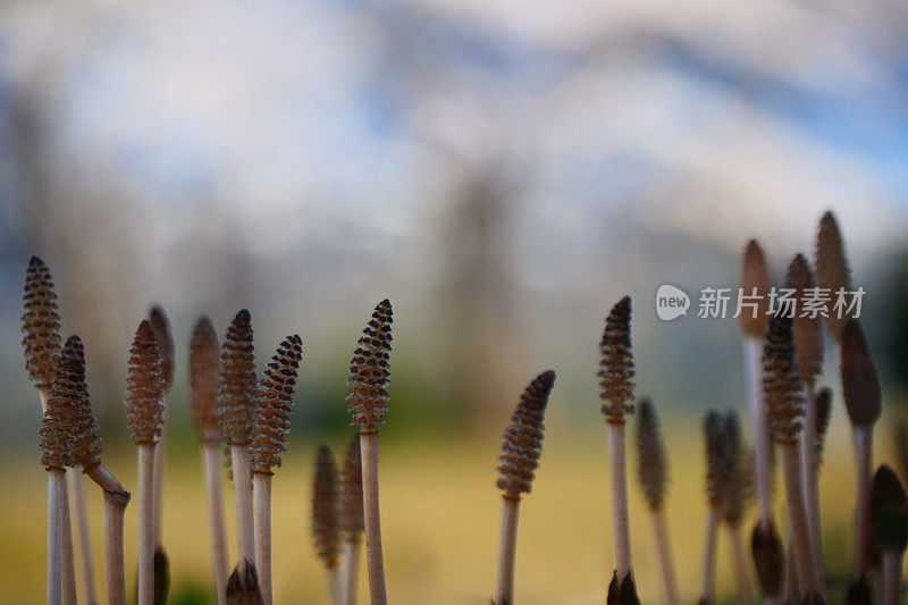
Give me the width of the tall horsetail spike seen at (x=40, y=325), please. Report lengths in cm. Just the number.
0.8
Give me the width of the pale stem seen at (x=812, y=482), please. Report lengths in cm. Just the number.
0.3
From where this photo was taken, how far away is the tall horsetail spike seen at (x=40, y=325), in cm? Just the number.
27.9
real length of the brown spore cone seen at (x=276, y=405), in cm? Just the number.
2.8
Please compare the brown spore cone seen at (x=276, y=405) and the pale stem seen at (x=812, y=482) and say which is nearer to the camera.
brown spore cone
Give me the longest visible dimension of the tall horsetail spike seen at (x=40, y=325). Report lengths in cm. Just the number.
2.8
